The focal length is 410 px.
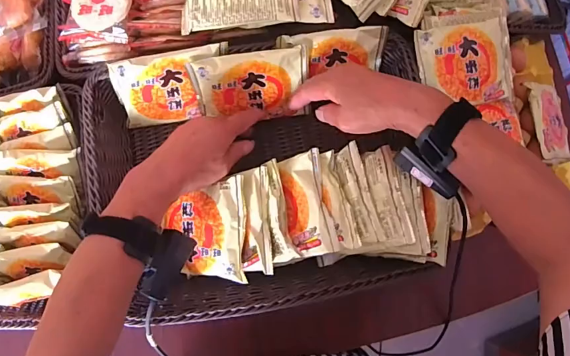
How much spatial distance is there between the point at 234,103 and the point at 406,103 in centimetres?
20.2

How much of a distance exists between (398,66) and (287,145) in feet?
0.561

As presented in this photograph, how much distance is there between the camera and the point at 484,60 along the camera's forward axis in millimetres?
451

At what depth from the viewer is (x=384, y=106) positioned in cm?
34.5

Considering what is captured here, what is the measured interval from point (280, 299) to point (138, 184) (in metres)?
0.188

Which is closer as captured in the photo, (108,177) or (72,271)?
(72,271)

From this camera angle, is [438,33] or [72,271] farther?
[438,33]

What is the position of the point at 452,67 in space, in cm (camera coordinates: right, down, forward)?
(20.7, -13.0, 45.6)

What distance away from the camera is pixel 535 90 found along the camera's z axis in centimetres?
50.9

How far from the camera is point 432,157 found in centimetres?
33.1

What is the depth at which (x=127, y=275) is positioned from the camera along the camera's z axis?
30.9 centimetres

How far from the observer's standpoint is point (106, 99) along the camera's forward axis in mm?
431

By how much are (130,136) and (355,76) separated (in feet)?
0.921

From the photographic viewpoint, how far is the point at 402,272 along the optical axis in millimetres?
435

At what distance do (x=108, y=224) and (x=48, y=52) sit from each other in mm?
280

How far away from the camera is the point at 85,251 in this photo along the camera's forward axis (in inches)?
11.34

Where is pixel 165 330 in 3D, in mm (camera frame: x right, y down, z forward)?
(-151, 202, 492)

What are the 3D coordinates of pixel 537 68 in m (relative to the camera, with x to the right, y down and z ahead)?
(0.426, -0.172, 0.569)

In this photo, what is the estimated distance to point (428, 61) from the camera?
0.458m

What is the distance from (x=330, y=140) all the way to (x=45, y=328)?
1.267 ft
